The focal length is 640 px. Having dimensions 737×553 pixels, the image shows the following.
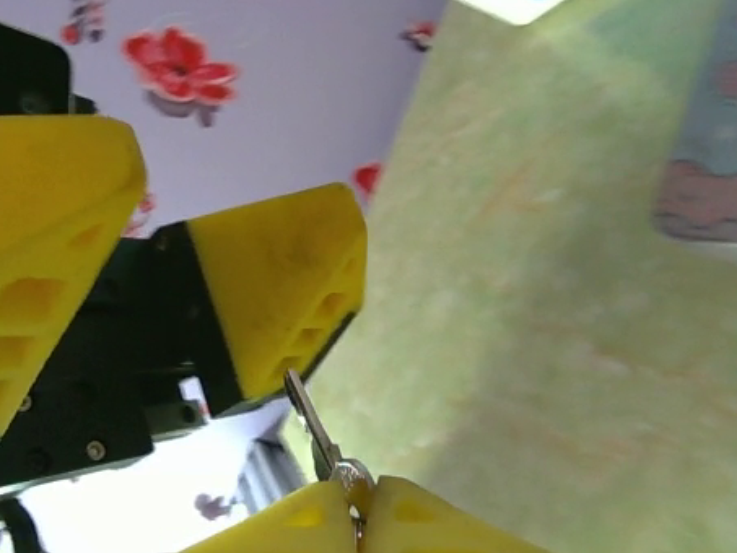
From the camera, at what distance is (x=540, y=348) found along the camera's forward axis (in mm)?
335

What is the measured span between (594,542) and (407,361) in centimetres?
21.4

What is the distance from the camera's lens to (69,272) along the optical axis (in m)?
0.101

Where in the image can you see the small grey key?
(316, 430)

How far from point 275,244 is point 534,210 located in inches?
9.76

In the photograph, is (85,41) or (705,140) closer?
(705,140)

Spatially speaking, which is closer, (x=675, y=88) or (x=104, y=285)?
(x=104, y=285)

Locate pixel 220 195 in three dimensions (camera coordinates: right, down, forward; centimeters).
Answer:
(-16.0, -8.7, 67.7)

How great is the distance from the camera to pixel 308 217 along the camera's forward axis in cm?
16.4

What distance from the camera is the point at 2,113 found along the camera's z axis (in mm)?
172

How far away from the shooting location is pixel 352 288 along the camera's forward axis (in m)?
0.170

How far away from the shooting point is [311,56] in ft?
2.268

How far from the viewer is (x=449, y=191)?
495mm

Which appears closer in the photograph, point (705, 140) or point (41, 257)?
point (41, 257)

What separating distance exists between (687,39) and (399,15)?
458 mm

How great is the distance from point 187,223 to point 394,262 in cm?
36.1

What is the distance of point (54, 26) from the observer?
608 mm

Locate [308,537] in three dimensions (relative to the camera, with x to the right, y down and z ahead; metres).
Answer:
(-0.007, 0.031, 0.074)
